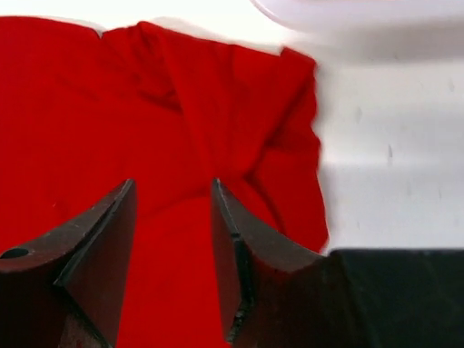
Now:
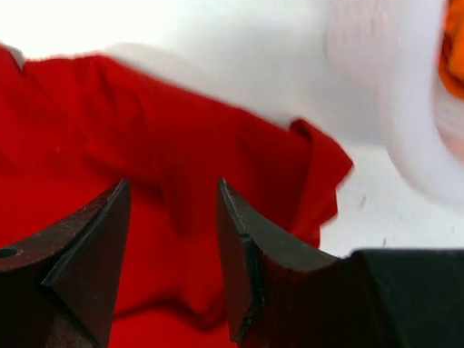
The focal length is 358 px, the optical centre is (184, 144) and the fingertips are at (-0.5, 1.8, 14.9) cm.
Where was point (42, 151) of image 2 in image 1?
[113, 88]
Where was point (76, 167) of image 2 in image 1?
[134, 98]
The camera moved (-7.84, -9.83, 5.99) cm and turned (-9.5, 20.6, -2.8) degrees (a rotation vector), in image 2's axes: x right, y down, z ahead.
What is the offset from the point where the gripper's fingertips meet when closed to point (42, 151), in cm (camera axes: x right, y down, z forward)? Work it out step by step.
Same point in image 1: (113, 88)
Lens distortion: small
Without the rotation = (113, 88) rotated by (9.5, -20.6, 2.8) degrees = (-40, 2)
Parallax in y = 2 − 151 = -149 px
Pixels from centre = 2 − 144 = -142 px
Depth = (focal length × move down − pixels from centre × move ahead) ÷ parallax = (358 × (-9.83) − (-142) × 5.99) ÷ (-149) = (-3519.14 − (-850.58)) ÷ (-149) = -2668.56 ÷ (-149) = 17.9 cm
Right of the camera = (x − centre x) × depth ÷ focal length = (42 − 184) × 17.9 ÷ 358 = -7.1 cm
Down from the camera = (y − centre y) × depth ÷ focal length = (151 − 144) × 17.9 ÷ 358 = 0.3 cm
Offset = (right, down, depth) − fingertips = (-7.1, 0.3, 17.9) − (-0.5, 1.8, 14.9) = (-6.6, -1.5, 3.0) cm
Would the fingertips close on that exact spot? no
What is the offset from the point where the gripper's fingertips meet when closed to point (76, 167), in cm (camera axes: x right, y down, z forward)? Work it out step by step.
Same point in image 1: (134, 98)
Lens distortion: small
Without the rotation = (134, 98) rotated by (9.5, -20.6, 2.8) degrees = (-12, 18)
Parallax in y = 18 − 167 = -149 px
Pixels from centre = 18 − 144 = -126 px
Depth = (focal length × move down − pixels from centre × move ahead) ÷ parallax = (358 × (-9.83) − (-126) × 5.99) ÷ (-149) = (-3519.14 − (-754.74)) ÷ (-149) = -2764.4 ÷ (-149) = 18.6 cm
Right of the camera = (x − centre x) × depth ÷ focal length = (76 − 184) × 18.6 ÷ 358 = -5.6 cm
Down from the camera = (y − centre y) × depth ÷ focal length = (167 − 144) × 18.6 ÷ 358 = 1.2 cm
Offset = (right, down, depth) − fingertips = (-5.6, 1.2, 18.6) − (-0.5, 1.8, 14.9) = (-5.1, -0.6, 3.7) cm
Would the fingertips close on that exact spot? no
